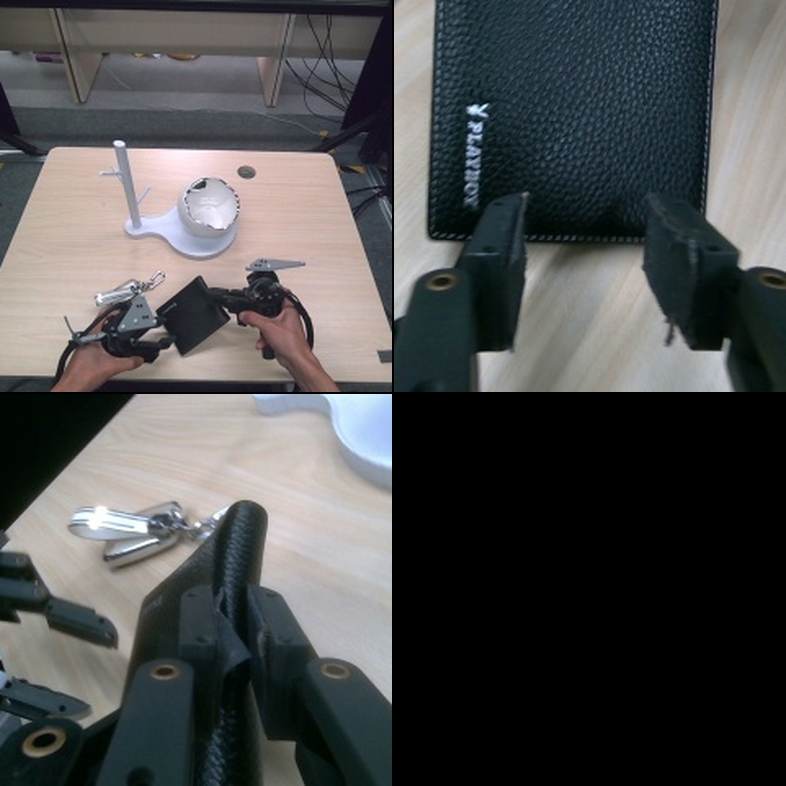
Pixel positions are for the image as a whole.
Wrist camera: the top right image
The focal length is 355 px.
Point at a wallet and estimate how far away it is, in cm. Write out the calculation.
Position in the image: (571, 115)
Endpoints: (432, 116), (710, 123)
Apparent span = √((710 − 432)² + (123 − 116)²) = 278 px
Physical span ≈ 10.5 cm
Distance from the camera = focal length × physical span / apparent span = 355 × 10.5 / 278 = 13.4 cm
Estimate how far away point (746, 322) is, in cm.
6.4
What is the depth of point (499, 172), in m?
0.127
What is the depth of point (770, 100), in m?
0.182
